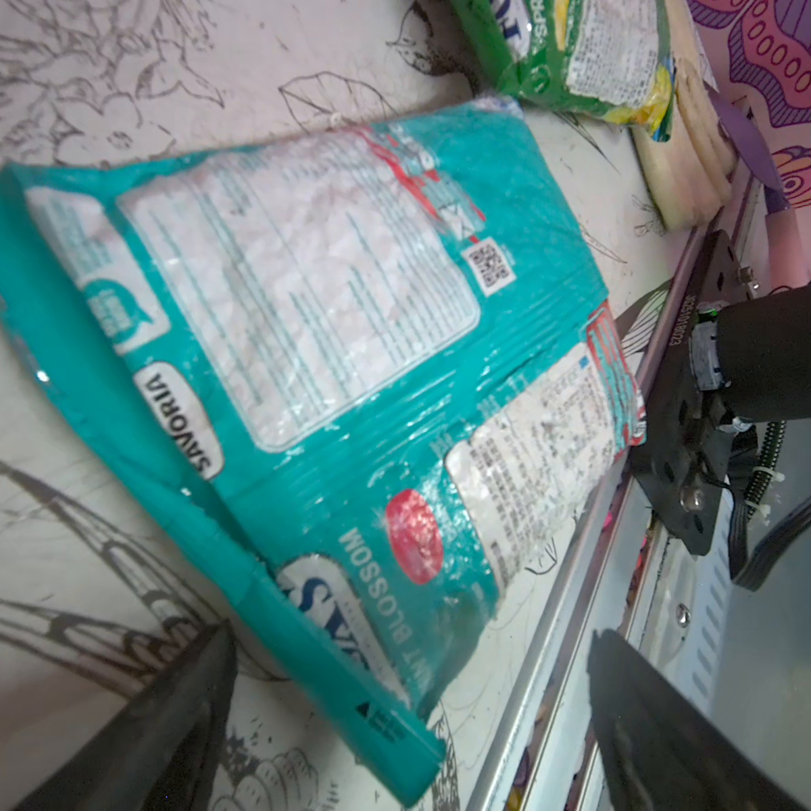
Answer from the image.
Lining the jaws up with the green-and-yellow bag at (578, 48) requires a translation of 2 inches right and 5 inches up.
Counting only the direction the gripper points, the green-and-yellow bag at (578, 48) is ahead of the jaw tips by 5 inches.
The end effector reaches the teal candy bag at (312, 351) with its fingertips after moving 1 inch left, 2 inches up and 1 inch forward.
